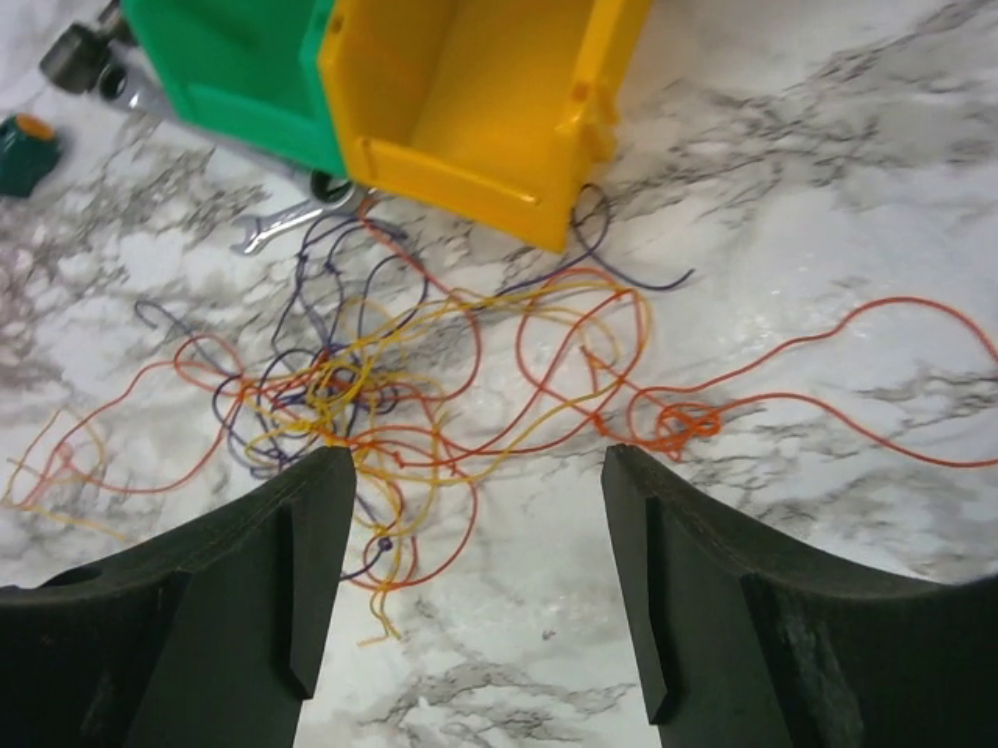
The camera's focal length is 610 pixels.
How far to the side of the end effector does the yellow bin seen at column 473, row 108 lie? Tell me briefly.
Approximately 0.008 m to the left.
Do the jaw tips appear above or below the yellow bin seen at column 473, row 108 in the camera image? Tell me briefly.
In the camera image, the jaw tips are below the yellow bin seen at column 473, row 108.
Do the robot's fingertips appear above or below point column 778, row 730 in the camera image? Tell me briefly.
The robot's fingertips appear above point column 778, row 730 in the camera image.
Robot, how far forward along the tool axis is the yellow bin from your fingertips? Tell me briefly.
I'd say 0.234 m.
